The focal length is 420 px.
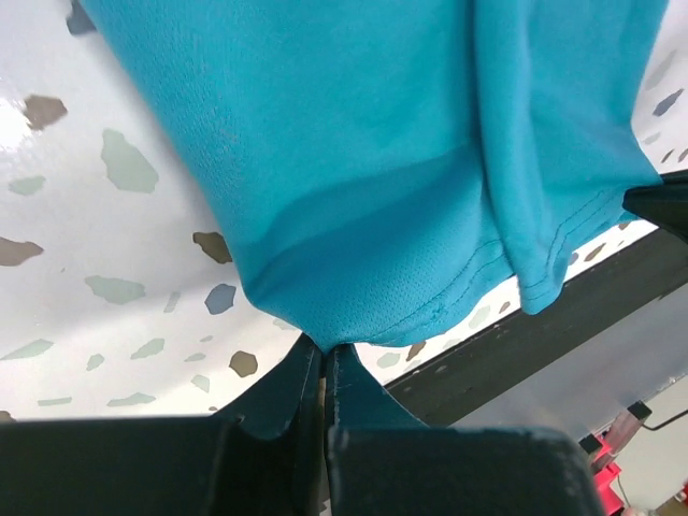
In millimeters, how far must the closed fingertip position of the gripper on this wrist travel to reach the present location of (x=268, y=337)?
57

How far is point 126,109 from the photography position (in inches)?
4.41

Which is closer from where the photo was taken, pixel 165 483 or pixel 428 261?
pixel 165 483

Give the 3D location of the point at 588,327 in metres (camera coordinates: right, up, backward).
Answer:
(0.217, -0.060, -0.379)

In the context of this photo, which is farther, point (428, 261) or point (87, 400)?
point (87, 400)

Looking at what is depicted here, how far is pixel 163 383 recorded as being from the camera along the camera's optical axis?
0.597ft

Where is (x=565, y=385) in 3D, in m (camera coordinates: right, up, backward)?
(0.237, -0.137, -0.458)

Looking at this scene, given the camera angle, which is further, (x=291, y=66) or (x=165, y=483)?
(x=291, y=66)

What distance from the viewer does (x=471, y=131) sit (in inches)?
6.58

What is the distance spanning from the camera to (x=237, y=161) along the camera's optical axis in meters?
0.127

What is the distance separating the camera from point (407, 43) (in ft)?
0.444

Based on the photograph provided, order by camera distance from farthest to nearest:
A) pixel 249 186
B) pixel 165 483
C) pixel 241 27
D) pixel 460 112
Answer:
pixel 460 112 > pixel 249 186 > pixel 241 27 > pixel 165 483

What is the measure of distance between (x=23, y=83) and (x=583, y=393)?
1.950ft

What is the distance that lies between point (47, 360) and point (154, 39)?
0.388ft

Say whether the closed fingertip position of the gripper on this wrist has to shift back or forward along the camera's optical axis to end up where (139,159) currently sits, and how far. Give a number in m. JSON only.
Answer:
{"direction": "back", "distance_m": 0.027}

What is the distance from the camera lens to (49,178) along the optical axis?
114 millimetres

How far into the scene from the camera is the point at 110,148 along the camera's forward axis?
0.116m

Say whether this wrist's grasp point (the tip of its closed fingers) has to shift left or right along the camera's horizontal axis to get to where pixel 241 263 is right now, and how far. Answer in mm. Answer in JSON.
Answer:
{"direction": "left", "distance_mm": 30}

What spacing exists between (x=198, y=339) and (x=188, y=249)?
0.047 metres

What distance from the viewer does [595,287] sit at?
0.335 m

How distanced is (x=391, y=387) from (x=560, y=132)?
183 mm

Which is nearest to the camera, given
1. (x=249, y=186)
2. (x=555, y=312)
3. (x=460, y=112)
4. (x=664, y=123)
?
(x=249, y=186)

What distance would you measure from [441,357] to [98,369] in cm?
20.5

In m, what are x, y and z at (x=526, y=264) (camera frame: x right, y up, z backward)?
(0.076, -0.001, -0.182)

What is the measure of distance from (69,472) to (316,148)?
124 mm

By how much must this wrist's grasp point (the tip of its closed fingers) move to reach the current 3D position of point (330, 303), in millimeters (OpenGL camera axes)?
(2, 11, 19)

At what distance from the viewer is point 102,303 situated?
145mm
